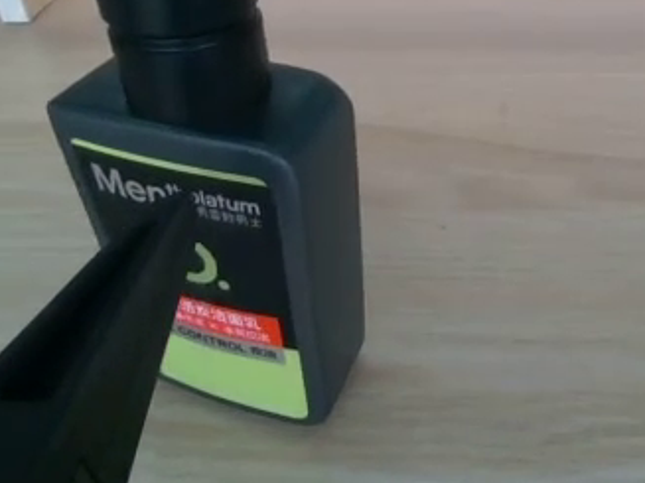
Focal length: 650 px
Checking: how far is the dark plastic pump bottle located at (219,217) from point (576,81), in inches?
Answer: around 10.3 inches
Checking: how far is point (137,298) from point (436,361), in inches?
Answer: around 5.4 inches
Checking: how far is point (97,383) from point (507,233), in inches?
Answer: around 7.9 inches
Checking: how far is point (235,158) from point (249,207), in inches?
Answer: around 0.5 inches
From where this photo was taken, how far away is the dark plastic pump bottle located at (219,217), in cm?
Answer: around 15.4 centimeters
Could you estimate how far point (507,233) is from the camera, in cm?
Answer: around 25.5 centimeters
